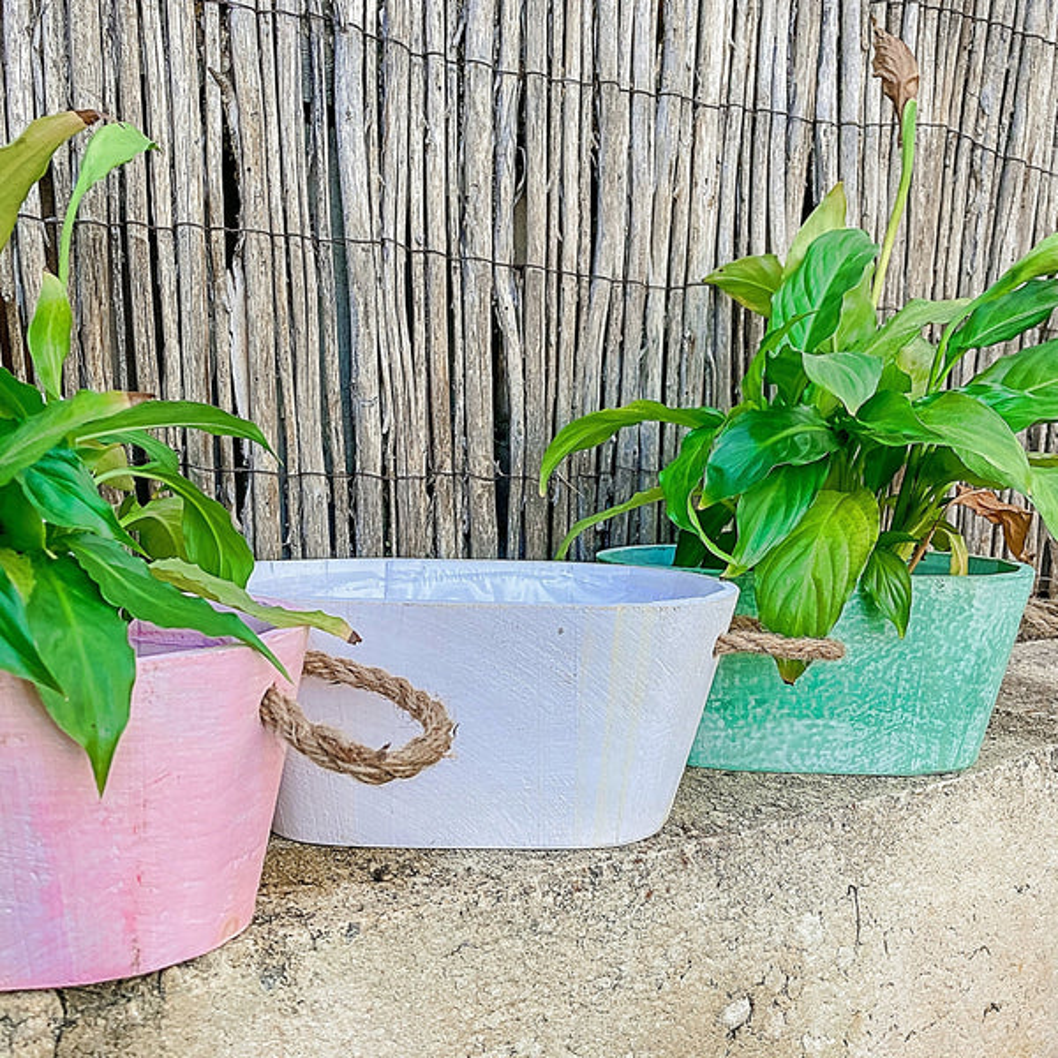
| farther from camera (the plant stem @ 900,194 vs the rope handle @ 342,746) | plant stem |
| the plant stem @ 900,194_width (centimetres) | 0.8 |
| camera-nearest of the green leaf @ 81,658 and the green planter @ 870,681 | green leaf |
